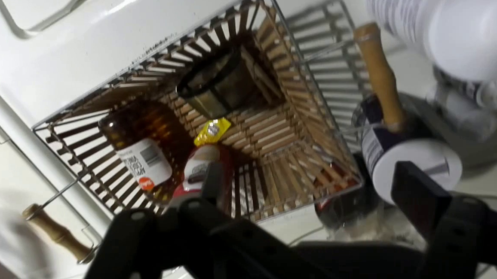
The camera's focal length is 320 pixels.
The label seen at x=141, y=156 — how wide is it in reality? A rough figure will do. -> about 5cm
